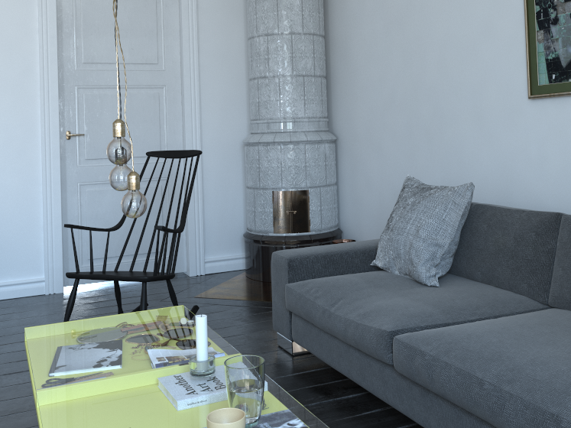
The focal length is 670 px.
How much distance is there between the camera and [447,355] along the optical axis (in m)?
2.21

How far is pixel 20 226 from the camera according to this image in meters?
4.86

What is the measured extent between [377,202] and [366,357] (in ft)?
7.12

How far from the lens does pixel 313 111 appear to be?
4973 mm

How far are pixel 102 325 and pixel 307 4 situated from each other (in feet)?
18.0

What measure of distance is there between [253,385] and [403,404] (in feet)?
3.28

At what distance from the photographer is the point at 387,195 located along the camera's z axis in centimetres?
461

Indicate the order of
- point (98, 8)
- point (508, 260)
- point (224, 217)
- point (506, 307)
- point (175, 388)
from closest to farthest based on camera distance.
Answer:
point (506, 307) < point (508, 260) < point (98, 8) < point (224, 217) < point (175, 388)

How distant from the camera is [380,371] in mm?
2604

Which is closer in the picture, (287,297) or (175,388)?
(287,297)

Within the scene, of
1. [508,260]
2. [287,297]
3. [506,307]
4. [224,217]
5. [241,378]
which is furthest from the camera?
[224,217]

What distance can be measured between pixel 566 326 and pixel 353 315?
806mm

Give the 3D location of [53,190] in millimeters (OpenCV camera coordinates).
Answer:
(-1656, -171, 4892)

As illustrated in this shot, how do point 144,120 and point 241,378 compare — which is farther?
point 144,120

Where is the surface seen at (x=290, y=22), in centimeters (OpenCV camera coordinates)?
(3, -141, 483)

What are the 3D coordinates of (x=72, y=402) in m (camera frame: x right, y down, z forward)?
(-2.60, 2.27, 8.75)

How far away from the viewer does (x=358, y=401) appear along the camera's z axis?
9.32 ft

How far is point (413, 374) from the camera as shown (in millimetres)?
2334

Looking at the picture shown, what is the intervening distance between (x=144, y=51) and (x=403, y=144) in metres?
2.16

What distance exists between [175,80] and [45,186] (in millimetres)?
1248

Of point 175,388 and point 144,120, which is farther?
point 175,388

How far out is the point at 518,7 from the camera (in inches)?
129

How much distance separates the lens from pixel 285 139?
4.88 metres
